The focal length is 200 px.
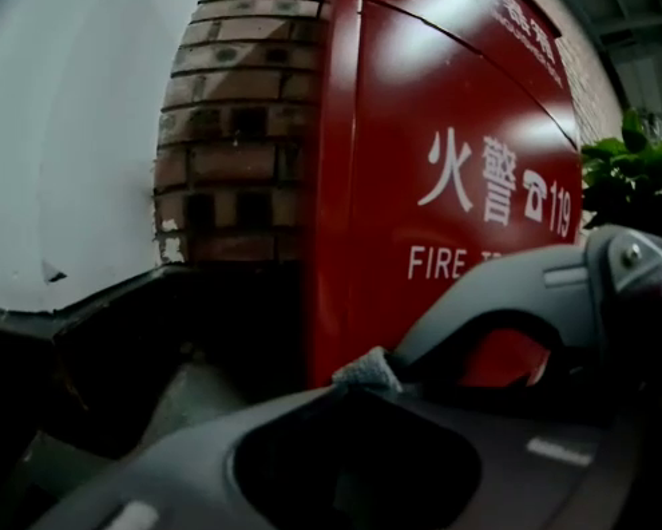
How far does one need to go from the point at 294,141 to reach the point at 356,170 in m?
0.223

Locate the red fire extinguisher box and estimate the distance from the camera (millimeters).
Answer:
(439, 175), 100 millimeters

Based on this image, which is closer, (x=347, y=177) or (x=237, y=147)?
(x=347, y=177)

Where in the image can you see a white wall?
(51,149)

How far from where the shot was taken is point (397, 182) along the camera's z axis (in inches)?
3.75

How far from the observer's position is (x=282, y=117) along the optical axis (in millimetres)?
251

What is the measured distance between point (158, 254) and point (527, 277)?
14.81 inches

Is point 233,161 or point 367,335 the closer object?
point 367,335

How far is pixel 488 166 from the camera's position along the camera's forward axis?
4.22 inches

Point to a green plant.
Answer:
(646, 182)

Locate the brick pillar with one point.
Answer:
(232, 109)

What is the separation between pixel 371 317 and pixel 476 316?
0.170 ft

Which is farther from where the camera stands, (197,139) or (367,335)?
(197,139)

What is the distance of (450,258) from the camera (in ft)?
0.365

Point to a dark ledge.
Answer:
(104, 349)

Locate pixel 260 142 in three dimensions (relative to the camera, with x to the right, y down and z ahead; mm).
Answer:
(-97, -168, 252)

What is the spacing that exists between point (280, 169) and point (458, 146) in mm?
227

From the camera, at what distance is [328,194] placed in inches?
3.48

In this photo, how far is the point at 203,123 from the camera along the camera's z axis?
229 mm

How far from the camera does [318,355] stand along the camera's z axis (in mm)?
99

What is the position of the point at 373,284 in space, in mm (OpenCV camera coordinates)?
(22, 10, 101)

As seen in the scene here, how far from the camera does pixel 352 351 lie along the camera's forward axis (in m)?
0.104
